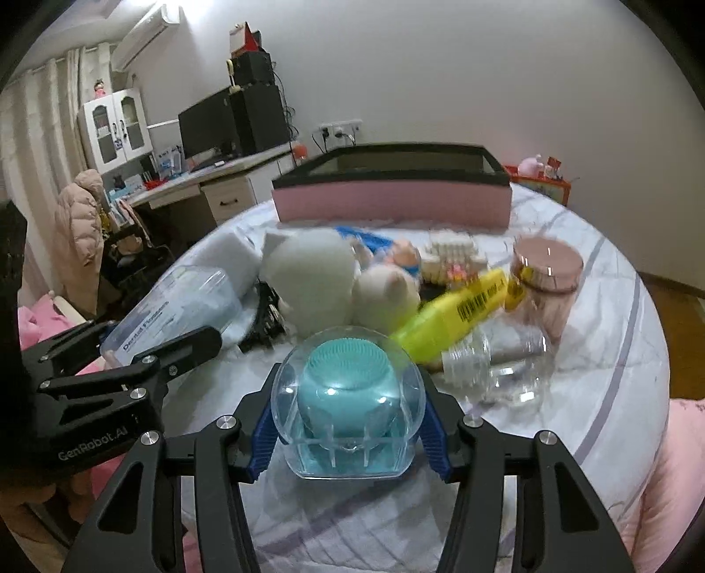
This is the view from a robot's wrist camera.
Input: Tell me the distance between the camera and point column 512, row 333. A rough figure will do. Answer in a sentence.
Output: Point column 512, row 333 sits about 119 mm away.
Input: camera to point column 443, row 282 distance pls
A rough figure will do. Tell me briefly.
Output: Approximately 164 mm.
Input: How far are point column 131, row 184 and point column 280, row 86 from each other? A rough figure will do. Tell me briefly.
Output: Around 1535 mm.
Input: does point column 280, row 86 exceed 3000 mm in distance from the camera
Output: no
Input: Give me the range from the camera to point column 131, row 184. A rough figure will do. Answer in a sentence.
Output: The camera is 1584 mm from point column 131, row 184.
Input: I'm wondering how far point column 267, row 423 is from point column 534, row 330. A rough figure will do. Answer in a sentence.
Output: The distance is about 132 mm.
